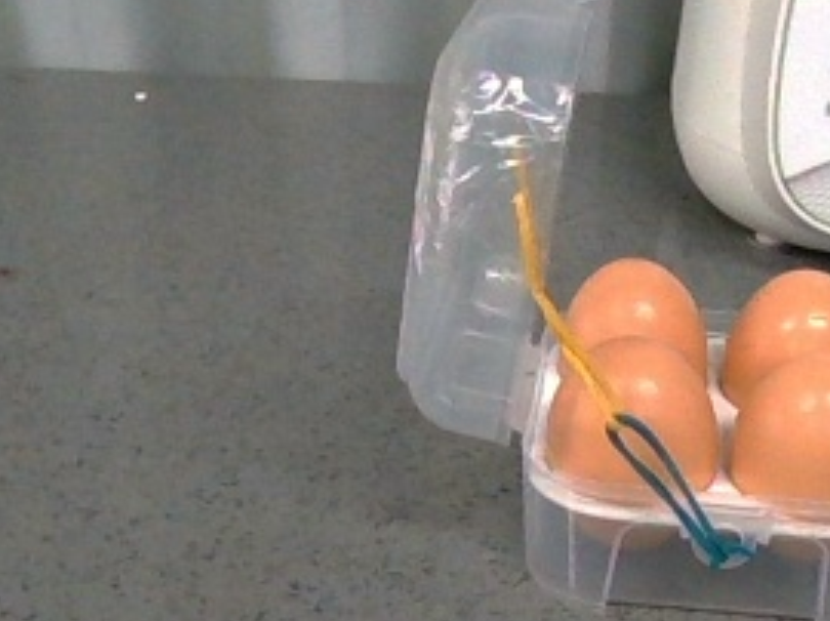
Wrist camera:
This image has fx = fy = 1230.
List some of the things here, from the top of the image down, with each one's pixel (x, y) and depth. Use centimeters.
- brown egg: [640, 299], 32.6 cm
- brown egg: [650, 379], 29.0 cm

